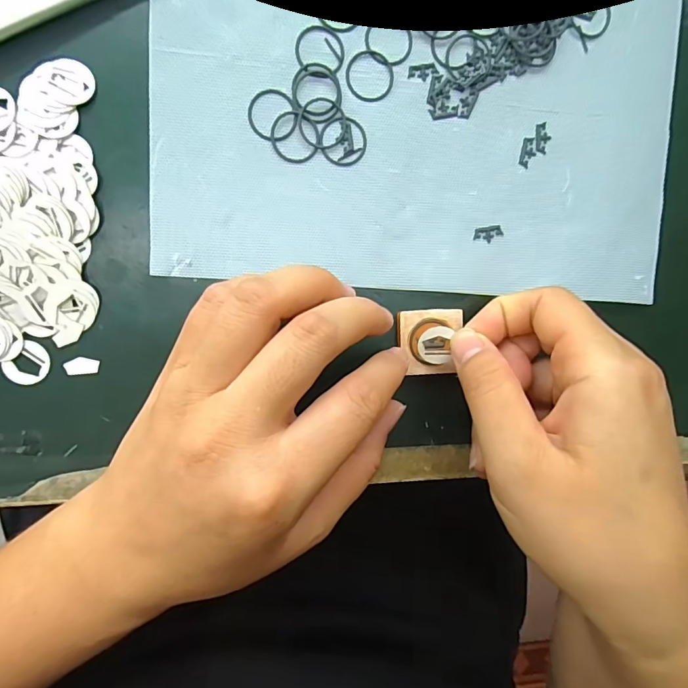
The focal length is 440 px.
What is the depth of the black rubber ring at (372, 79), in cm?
18.7
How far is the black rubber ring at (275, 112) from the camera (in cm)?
18.4
